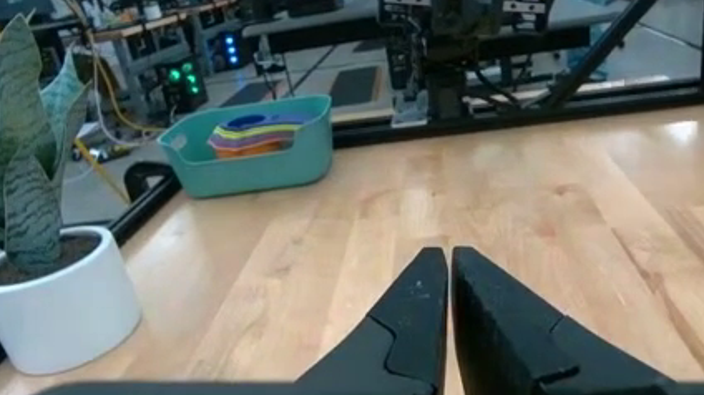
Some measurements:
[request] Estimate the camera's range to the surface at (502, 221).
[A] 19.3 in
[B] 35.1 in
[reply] A
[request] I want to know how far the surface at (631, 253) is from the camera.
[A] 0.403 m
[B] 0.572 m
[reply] A
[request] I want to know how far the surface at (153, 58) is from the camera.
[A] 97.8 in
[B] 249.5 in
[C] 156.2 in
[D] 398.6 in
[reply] C
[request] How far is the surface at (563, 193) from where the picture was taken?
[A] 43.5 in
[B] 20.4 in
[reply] B
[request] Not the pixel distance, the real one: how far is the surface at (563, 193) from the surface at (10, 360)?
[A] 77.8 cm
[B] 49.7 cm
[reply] B
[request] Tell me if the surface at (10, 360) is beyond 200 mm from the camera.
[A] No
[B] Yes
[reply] B
